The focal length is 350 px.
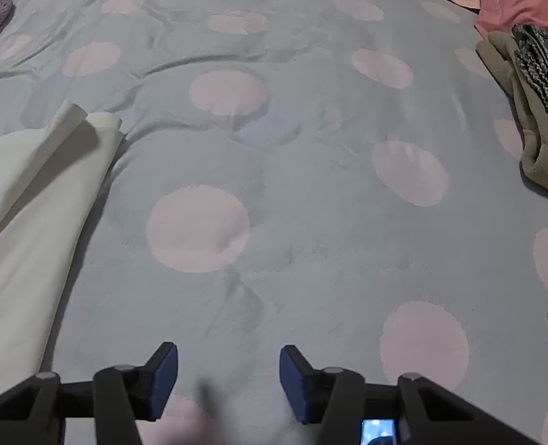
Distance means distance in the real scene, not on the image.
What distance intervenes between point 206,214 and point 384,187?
5.79 inches

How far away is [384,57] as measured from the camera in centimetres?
39.7

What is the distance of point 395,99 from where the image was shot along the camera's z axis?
0.355 m

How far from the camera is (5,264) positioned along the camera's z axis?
0.720 ft

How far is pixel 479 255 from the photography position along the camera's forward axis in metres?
0.270

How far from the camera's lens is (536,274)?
269 mm

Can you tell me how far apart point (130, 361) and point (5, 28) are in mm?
590

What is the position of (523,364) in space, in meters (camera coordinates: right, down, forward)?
(0.209, 0.105, 0.226)

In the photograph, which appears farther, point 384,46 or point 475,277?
point 384,46

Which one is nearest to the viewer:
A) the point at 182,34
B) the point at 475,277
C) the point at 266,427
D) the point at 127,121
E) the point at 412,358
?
the point at 266,427

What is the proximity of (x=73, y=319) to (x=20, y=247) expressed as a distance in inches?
3.06

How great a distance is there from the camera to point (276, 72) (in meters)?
0.355

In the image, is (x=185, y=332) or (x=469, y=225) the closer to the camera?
(x=185, y=332)

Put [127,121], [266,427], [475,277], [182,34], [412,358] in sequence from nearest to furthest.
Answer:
[266,427] → [412,358] → [475,277] → [127,121] → [182,34]

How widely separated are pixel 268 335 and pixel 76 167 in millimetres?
197

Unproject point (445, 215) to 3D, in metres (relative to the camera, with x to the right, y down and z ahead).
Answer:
(0.147, -0.010, 0.286)

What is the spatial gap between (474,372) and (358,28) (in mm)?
424

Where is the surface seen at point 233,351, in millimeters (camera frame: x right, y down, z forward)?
(-24, 80, 214)

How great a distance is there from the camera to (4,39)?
1.281 feet

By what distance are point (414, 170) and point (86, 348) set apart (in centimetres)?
29.8

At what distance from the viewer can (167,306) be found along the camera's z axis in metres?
0.223

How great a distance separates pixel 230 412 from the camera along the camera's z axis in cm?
19.4

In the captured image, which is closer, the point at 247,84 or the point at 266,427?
the point at 266,427
